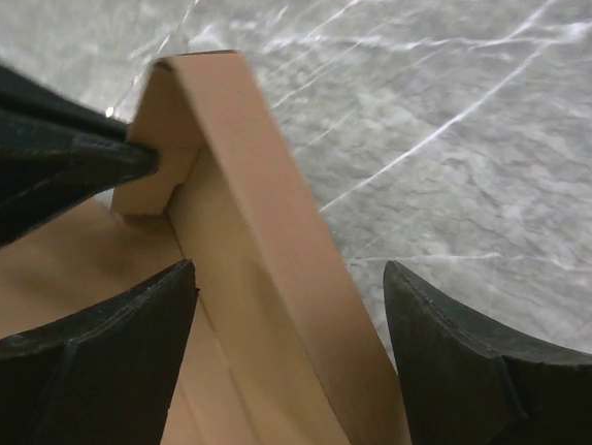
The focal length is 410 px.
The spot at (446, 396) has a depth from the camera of 8.3cm.
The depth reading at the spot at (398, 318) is 12.5cm.
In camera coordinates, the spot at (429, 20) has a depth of 27.4cm.
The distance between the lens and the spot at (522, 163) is 25.7cm.
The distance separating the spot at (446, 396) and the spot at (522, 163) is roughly 22.1cm.
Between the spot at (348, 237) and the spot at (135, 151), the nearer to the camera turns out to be the spot at (135, 151).
